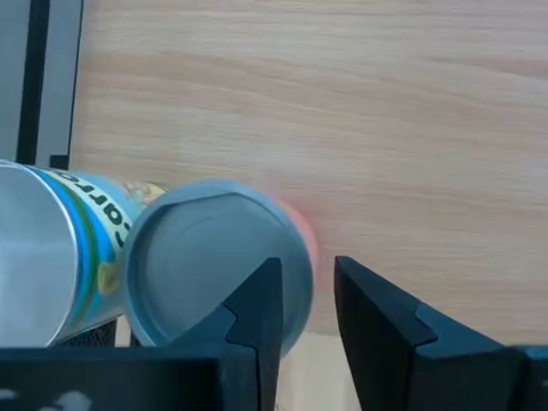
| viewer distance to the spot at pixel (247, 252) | 0.121m |
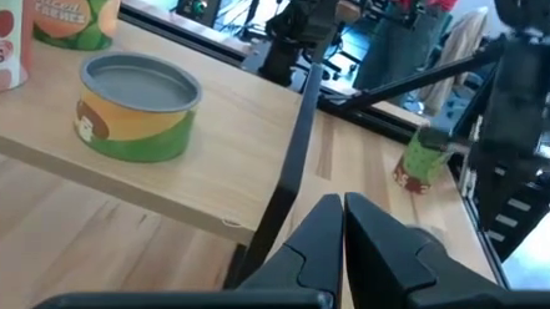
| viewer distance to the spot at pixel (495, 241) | 0.808m |
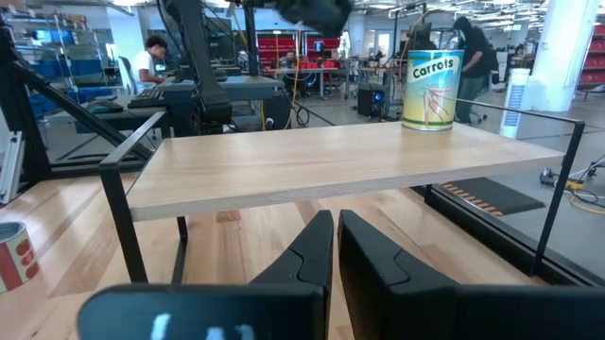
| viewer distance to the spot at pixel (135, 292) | 0.034m |
